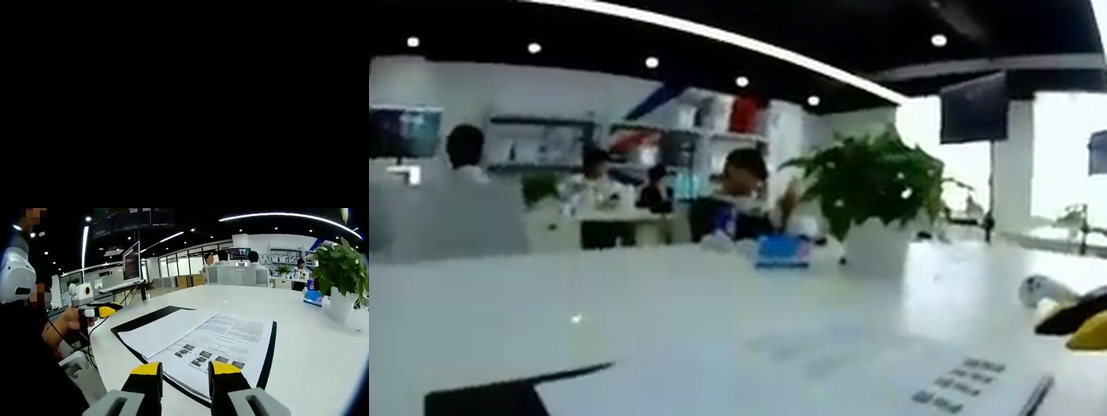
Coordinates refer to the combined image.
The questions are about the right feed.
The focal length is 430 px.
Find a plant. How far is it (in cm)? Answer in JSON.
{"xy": [870, 183], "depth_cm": 82.6}
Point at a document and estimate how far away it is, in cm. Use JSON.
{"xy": [785, 407], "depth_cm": 31.5}
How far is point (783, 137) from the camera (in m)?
6.52
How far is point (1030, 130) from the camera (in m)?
4.70
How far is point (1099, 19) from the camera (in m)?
2.43
